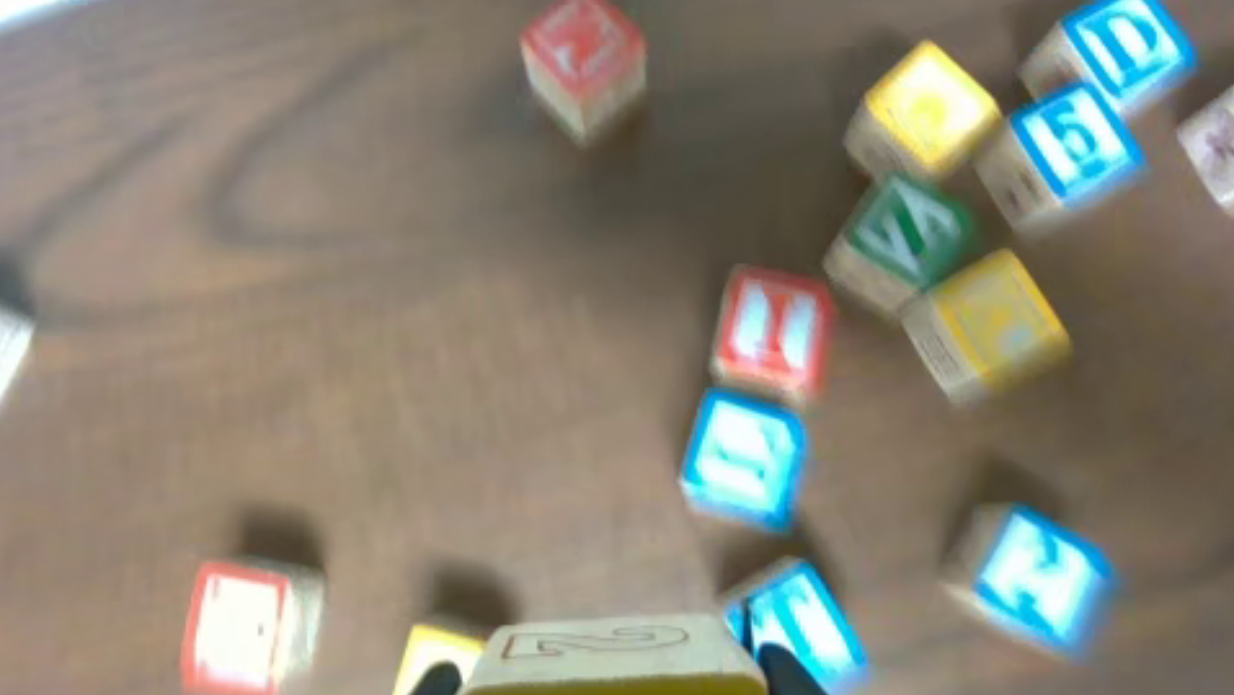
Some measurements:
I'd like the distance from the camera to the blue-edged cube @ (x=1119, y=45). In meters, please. About 0.262 meters from the camera.
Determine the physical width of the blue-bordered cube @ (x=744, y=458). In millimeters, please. I'd estimate 35 millimeters.
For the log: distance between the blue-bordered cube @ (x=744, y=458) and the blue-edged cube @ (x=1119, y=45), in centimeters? Roughly 17.8 centimeters in a straight line.
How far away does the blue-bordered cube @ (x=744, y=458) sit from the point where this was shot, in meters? Maybe 0.251 meters.
